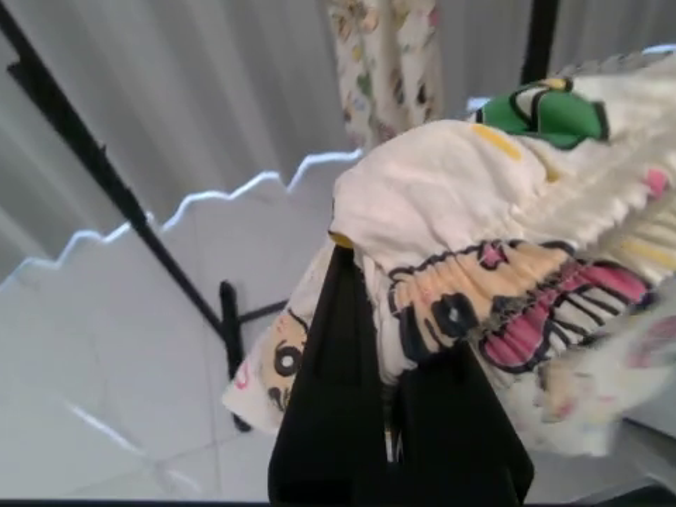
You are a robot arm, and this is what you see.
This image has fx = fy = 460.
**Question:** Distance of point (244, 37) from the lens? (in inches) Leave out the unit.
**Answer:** 46.8

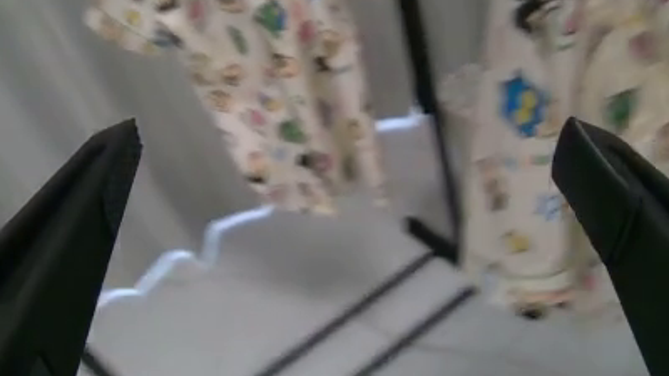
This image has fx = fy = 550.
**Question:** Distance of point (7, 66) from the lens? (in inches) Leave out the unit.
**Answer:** 44.1

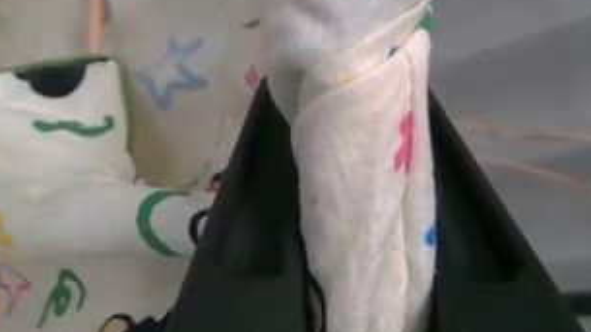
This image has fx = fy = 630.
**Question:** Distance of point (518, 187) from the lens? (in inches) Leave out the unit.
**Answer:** 45.4

